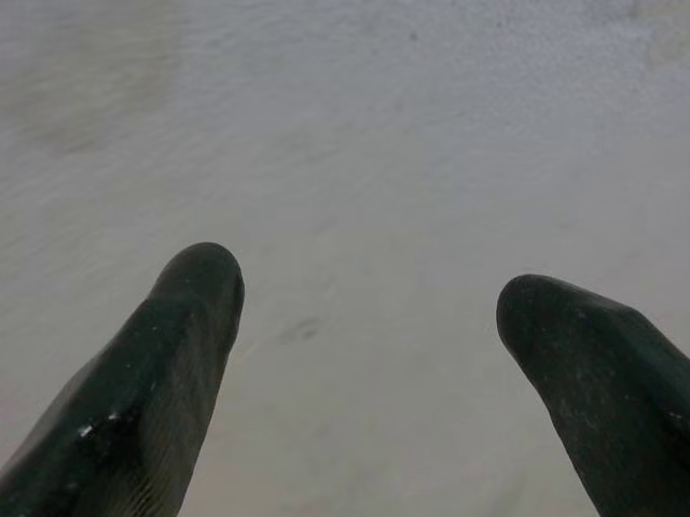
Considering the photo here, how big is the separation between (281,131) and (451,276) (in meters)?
0.137

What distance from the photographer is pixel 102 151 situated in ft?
0.544

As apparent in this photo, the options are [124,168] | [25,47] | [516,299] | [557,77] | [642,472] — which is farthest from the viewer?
[557,77]

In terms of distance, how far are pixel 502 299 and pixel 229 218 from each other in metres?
0.132

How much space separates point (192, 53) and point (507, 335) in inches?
5.62

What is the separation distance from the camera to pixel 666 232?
0.309 meters

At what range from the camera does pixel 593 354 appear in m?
0.072

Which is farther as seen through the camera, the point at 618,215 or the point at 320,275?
the point at 618,215

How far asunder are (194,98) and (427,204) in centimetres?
12.3

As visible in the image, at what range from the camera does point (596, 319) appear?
2.88 inches

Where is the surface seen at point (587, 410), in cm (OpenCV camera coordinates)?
(4.1, 2.6, 7.4)

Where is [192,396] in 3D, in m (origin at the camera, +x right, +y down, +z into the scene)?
(-0.025, 0.023, 0.072)

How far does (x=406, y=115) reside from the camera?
19.8 cm

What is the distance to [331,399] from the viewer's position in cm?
29.4

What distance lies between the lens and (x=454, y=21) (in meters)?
0.181

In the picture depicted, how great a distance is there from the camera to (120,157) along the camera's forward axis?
0.169 metres

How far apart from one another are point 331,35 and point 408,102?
0.045m

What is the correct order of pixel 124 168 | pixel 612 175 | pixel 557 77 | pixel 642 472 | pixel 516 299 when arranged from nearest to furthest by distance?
pixel 642 472 < pixel 516 299 < pixel 124 168 < pixel 557 77 < pixel 612 175

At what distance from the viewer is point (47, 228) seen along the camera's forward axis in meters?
0.175

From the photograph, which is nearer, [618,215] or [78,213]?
[78,213]

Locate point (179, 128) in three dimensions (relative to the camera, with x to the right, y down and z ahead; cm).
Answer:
(-6.5, -5.0, 17.0)

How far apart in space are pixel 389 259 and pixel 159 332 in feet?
0.604
